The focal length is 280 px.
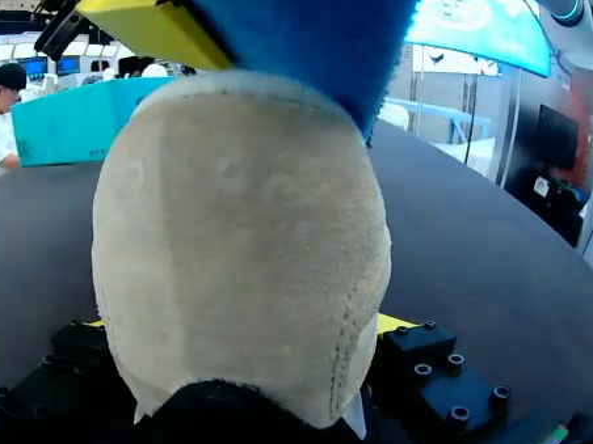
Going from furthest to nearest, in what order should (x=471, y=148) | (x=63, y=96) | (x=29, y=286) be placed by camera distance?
(x=471, y=148), (x=63, y=96), (x=29, y=286)

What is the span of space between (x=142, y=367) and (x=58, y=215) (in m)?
0.280

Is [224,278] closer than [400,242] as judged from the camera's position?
Yes

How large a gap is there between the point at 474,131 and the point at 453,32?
1.250 metres

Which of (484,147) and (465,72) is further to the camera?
(465,72)

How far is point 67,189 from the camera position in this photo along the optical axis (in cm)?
27.7

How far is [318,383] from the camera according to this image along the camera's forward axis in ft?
0.165

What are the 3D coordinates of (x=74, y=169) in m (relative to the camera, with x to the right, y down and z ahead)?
(-0.365, -0.084, 0.346)

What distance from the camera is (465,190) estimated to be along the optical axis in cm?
35.5

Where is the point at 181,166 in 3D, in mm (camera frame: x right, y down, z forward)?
(-19, -9, 44)

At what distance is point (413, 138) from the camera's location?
669mm

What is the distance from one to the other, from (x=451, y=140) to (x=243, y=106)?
10.010 ft

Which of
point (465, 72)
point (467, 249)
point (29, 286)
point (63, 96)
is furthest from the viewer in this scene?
point (465, 72)

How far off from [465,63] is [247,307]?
165.08 inches

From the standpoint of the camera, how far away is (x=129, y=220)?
45 mm

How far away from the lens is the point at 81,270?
15.7cm

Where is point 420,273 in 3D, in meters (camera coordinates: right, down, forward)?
(0.093, 0.038, 0.191)

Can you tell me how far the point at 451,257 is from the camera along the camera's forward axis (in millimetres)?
210

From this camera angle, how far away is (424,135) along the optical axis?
2.893m

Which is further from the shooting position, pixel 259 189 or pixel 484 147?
pixel 484 147

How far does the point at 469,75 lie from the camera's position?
2.773 m

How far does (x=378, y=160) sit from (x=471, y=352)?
0.367 m

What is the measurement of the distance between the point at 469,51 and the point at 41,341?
1.840 m
